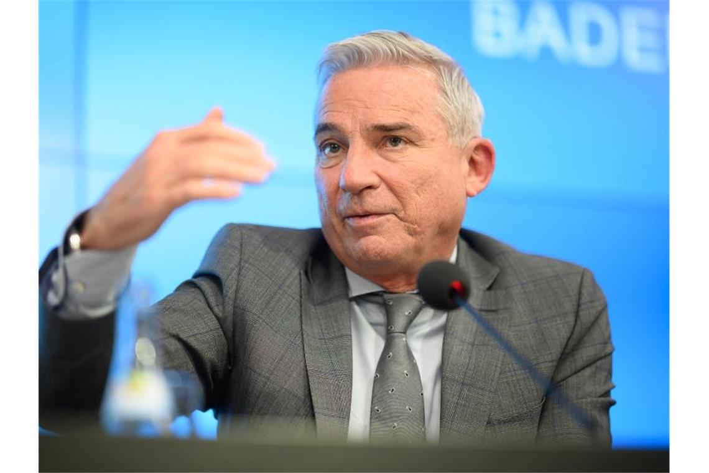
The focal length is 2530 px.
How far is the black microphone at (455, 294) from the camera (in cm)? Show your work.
Edges: (417, 283), (592, 421)
Physical span parallel to the image plane ≈ 19.8 cm
Apparent span = sqrt((592 - 417)^2 + (421 - 283)^2) = 223 px
Distance = focal length * physical span / apparent span = 2530 * 19.8 / 223 = 224.6 cm
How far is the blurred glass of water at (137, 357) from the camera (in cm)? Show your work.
Edges: (147, 284), (132, 435)
Physical span parallel to the image plane ≈ 13.2 cm
Apparent span = sqrt((147 - 132)^2 + (435 - 284)^2) = 152 px
Distance = focal length * physical span / apparent span = 2530 * 13.2 / 152 = 219.7 cm
